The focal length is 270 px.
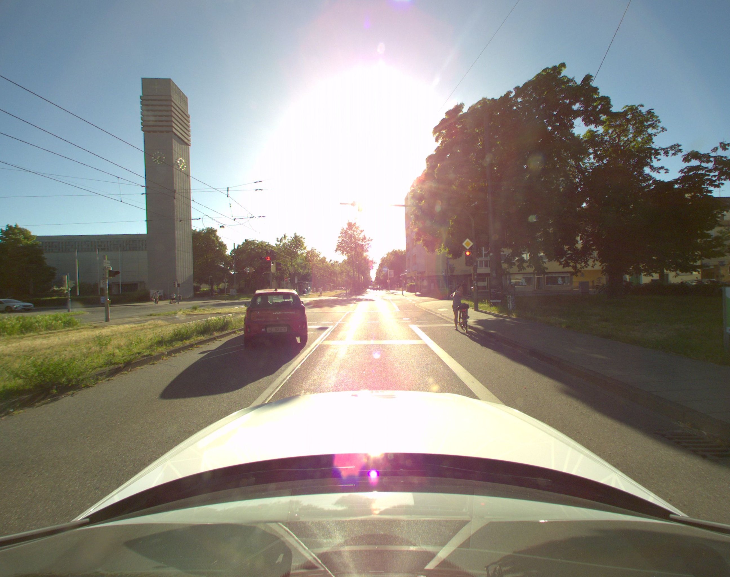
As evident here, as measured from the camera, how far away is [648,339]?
20.2 feet

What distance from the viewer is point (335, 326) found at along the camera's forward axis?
10.5 meters

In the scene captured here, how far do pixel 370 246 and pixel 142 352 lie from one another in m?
49.6

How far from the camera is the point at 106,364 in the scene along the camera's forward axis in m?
4.71

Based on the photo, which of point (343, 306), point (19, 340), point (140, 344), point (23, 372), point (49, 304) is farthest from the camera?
point (49, 304)

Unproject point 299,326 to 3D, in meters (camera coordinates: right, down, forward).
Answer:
(-1.84, 1.01, 7.14)

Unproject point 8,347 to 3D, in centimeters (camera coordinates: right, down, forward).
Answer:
(-949, 157, 716)

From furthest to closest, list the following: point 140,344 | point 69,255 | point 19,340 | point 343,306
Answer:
point 69,255
point 343,306
point 19,340
point 140,344

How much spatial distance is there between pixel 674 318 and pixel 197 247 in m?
75.0

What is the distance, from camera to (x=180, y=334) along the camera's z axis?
27.6 ft

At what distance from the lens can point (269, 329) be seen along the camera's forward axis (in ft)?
22.5

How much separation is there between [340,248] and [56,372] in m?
49.8

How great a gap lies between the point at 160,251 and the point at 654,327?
205 ft

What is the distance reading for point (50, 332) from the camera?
33.4 feet

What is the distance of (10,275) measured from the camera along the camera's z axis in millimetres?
51235

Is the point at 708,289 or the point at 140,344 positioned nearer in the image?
the point at 140,344

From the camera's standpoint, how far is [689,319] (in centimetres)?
802

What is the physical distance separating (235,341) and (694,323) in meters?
12.8

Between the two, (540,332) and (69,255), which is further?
(69,255)

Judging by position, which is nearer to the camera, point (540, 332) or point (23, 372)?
point (23, 372)

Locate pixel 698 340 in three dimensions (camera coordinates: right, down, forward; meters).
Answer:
(6.93, 1.11, 5.77)

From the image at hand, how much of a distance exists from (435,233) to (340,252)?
39779 millimetres

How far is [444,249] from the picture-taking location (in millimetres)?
20155
